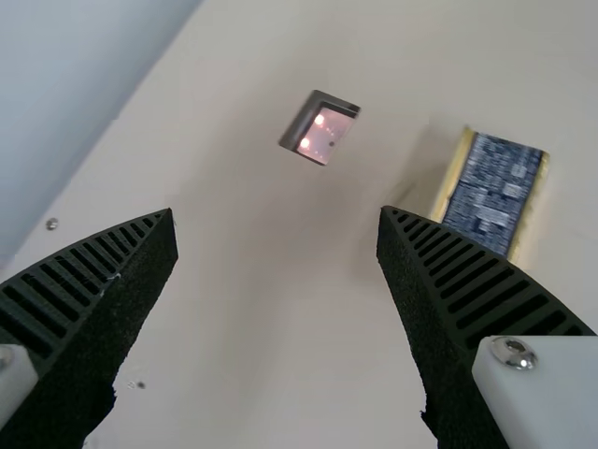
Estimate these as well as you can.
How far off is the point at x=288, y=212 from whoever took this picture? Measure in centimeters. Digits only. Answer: 31.4
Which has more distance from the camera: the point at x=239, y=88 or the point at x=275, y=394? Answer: point at x=239, y=88
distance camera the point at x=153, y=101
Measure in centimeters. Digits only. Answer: 40.1
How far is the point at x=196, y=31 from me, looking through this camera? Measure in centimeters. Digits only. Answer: 41.3
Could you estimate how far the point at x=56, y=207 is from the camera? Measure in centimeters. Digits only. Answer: 39.5
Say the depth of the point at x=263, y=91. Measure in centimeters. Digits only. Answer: 36.1
